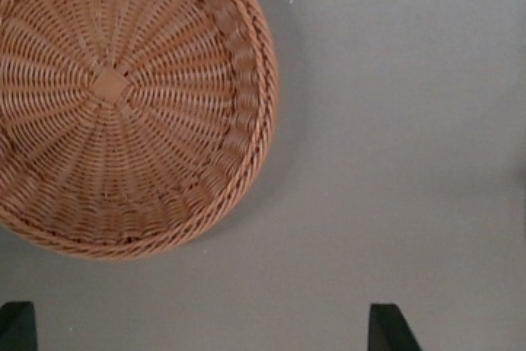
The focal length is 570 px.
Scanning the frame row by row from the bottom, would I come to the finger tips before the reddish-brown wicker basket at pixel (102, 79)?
yes
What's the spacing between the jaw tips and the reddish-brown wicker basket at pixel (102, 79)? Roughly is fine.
~0.38 metres
